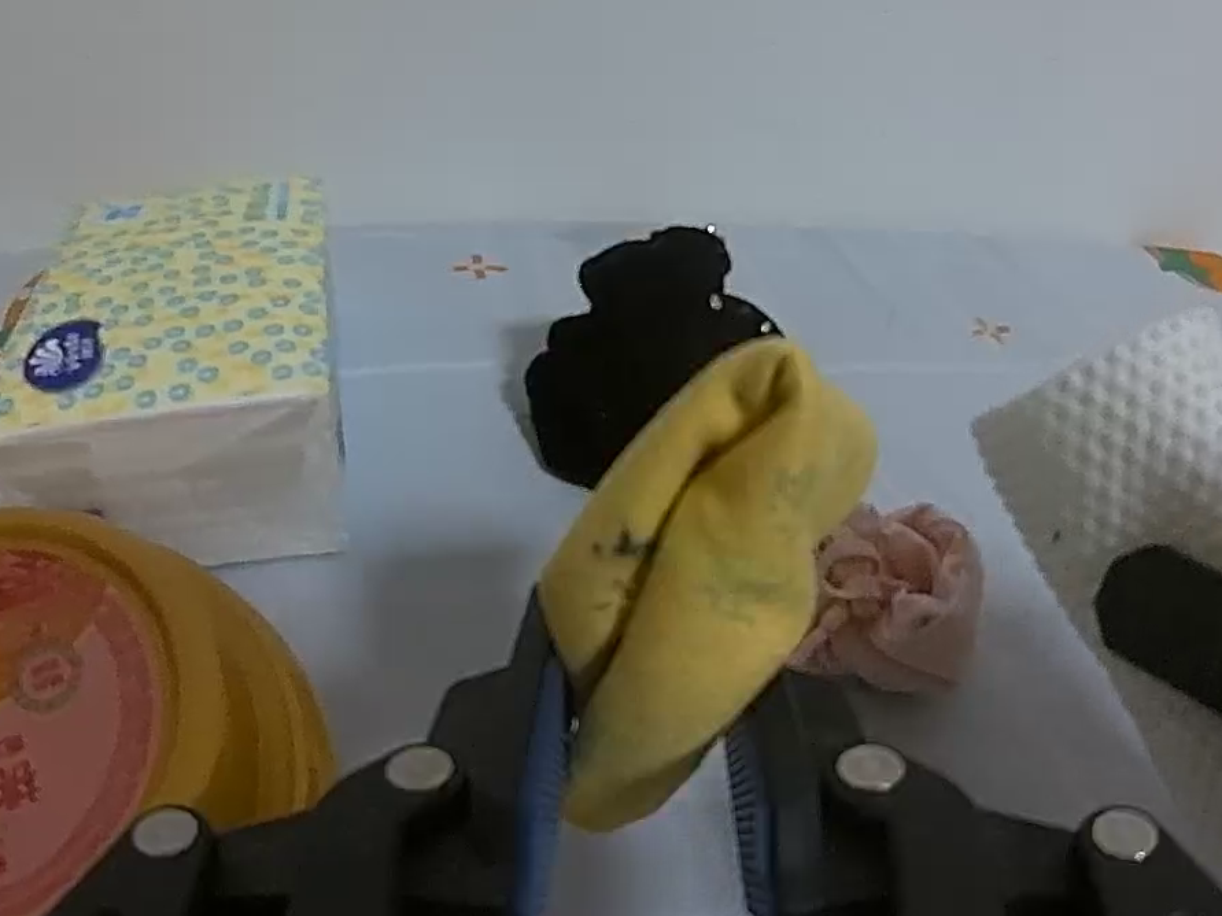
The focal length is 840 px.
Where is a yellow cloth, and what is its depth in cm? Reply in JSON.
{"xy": [679, 584], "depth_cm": 8.6}
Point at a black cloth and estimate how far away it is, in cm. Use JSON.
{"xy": [664, 318], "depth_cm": 21.2}
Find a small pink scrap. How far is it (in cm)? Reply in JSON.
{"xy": [900, 577], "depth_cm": 17.9}
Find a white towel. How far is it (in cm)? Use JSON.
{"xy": [1136, 447], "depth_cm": 11.4}
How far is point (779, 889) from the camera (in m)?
0.066
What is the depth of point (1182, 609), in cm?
10.3
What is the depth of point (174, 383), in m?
0.163
